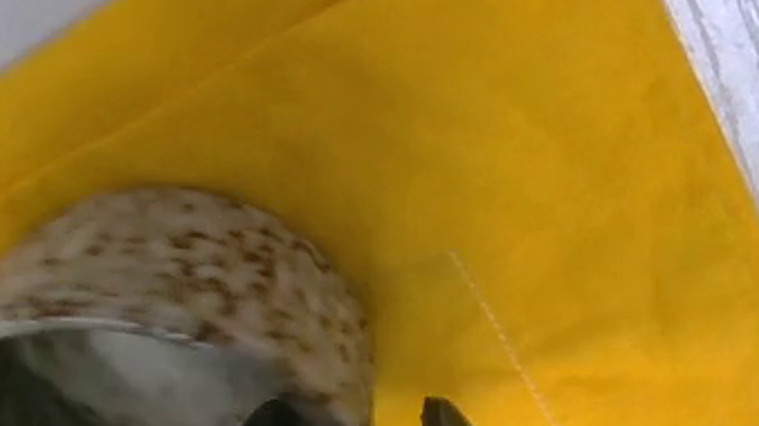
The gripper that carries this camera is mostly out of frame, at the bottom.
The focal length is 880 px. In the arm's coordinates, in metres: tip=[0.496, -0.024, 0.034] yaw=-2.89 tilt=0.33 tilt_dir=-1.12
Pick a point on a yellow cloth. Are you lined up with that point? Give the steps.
Yellow cloth: pixel (513, 106)
Where the gripper would land: (354, 411)
Error right in the picture ≈ 0.023 m
Error up in the picture ≈ 0.053 m
Picture right, in the arm's axes = (cos(yaw), sin(yaw)) = (cos(-2.89), sin(-2.89)) = (-0.969, -0.249)
Picture up, in the arm's axes = (-sin(yaw), cos(yaw)) = (0.249, -0.969)
Move = error right × picture right + error up × picture up = 0.023 × (-0.969, -0.249) + 0.053 × (0.249, -0.969) = (-0.009, -0.057) m
Goal = tip + move = (0.496, -0.024) + (-0.009, -0.057) = (0.487, -0.081) m
Length of the move = √((-0.009)² + (-0.057)²) = 0.058 m
Lined up (within 0.02 m)? 0.058 ≥ 0.02, so no
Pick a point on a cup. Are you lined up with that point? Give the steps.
Cup: pixel (131, 308)
Where the gripper would land: (354, 411)
Error right in the picture ≈ -0.024 m
Error up in the picture ≈ 0.037 m
Picture right, in the arm's axes = (cos(yaw), sin(yaw)) = (cos(-2.89), sin(-2.89)) = (-0.969, -0.249)
Picture up, in the arm's axes = (-sin(yaw), cos(yaw)) = (0.249, -0.969)
Move = error right × picture right + error up × picture up = -0.024 × (-0.969, -0.249) + 0.037 × (0.249, -0.969) = (0.032, -0.030) m
Goal = tip + move = (0.496, -0.024) + (0.032, -0.030) = (0.528, -0.054) m
Length of the move = √(0.032² + (-0.030)²) = 0.044 m
Lined up (within 0.02 m)? 0.044 ≥ 0.02, so no
